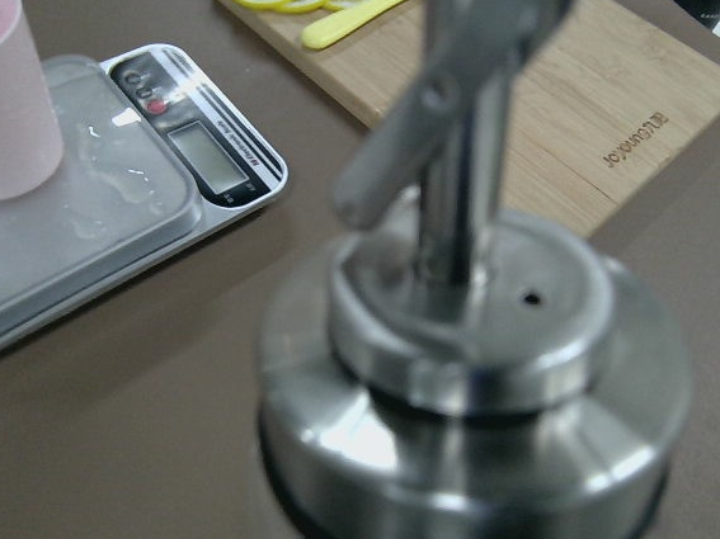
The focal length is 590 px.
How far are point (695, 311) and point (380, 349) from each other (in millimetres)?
283

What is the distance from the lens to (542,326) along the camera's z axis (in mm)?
120

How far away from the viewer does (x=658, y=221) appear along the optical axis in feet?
1.194

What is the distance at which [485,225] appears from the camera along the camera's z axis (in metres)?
0.122

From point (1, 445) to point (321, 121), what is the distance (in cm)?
25.4

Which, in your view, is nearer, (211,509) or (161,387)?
(211,509)

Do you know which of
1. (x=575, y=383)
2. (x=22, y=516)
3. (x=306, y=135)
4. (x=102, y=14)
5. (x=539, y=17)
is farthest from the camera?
(x=102, y=14)

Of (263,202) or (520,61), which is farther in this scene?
(263,202)

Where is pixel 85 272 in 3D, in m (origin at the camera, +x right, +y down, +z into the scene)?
(-0.128, 0.001, 0.279)

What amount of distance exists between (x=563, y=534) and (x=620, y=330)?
0.047 meters

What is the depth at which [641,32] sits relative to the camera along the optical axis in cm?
43.8

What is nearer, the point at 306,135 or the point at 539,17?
the point at 539,17

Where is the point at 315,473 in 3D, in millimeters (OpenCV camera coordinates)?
(-9, 43, 123)

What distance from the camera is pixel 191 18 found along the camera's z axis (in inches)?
17.01

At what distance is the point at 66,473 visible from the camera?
0.263 metres

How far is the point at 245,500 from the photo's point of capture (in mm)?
263

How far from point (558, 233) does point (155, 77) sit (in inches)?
11.96

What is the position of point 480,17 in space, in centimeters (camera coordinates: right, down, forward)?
(1.9, -4.0, 9.2)

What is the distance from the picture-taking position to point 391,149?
107 mm

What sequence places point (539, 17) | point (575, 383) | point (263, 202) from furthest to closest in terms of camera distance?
point (263, 202) → point (575, 383) → point (539, 17)

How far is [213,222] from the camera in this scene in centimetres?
31.3

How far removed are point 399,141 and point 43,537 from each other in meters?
0.242

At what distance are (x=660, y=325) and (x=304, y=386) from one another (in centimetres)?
8.7
